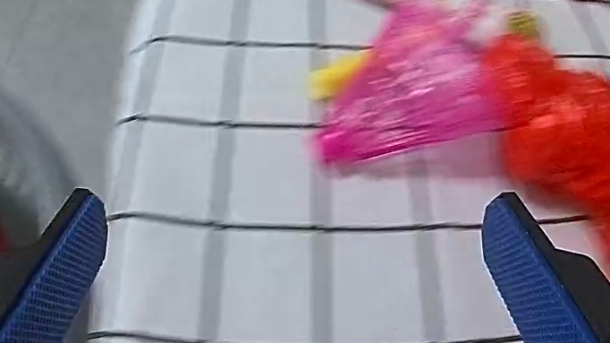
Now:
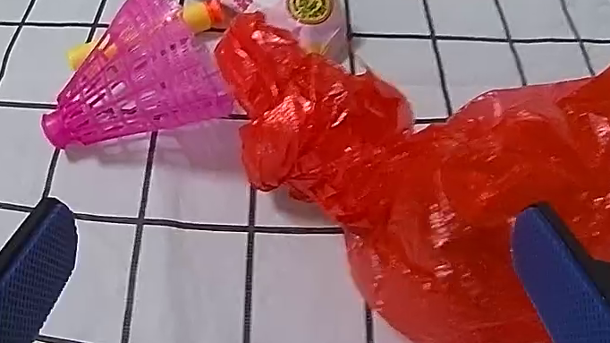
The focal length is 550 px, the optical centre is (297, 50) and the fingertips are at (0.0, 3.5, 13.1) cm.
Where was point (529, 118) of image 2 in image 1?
out of view
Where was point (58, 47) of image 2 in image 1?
[288, 67]
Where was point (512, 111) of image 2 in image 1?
out of view
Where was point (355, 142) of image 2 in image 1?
out of view
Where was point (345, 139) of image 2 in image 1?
[608, 139]
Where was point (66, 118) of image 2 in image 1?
[346, 136]
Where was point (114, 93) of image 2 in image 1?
[389, 110]
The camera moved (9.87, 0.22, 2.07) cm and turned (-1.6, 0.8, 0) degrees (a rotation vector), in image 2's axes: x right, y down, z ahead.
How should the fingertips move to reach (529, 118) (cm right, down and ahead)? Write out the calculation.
In image 1: out of view, so can't triangulate
Estimated depth ≈ 13.5 cm
Right of the camera ≈ 6.1 cm
Down from the camera ≈ 1.8 cm
Offset = (right, down, depth) − fingertips = (6.1, 1.8, 13.5) − (0.0, 3.5, 13.1) = (6.1, -1.7, 0.4) cm
Is that point where the fingertips would close? no
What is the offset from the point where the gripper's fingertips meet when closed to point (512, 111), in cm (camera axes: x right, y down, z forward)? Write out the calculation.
In image 1: out of view, so can't triangulate
Estimated depth ≈ 14.0 cm
Right of the camera ≈ 5.8 cm
Down from the camera ≈ 1.7 cm
Offset = (right, down, depth) − fingertips = (5.8, 1.7, 14.0) − (0.0, 3.5, 13.1) = (5.8, -1.8, 0.9) cm
Is that point where the fingertips would close? no
